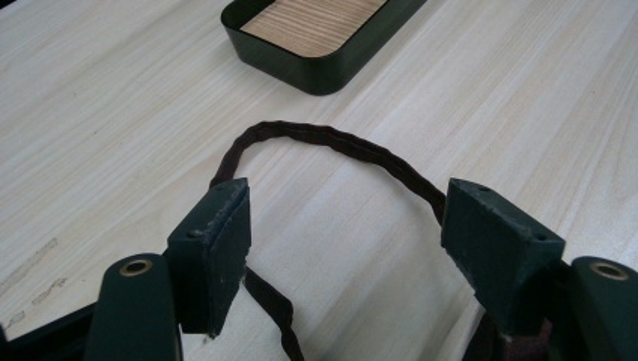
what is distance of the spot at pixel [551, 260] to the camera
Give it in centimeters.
6.9 centimeters
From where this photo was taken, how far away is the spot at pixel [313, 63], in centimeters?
18.9 centimeters
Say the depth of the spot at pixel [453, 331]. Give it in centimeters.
13.7 centimeters
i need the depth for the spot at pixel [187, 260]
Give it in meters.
0.068 meters
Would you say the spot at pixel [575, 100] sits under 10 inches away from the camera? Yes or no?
yes
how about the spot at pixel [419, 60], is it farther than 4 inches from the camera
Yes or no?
yes
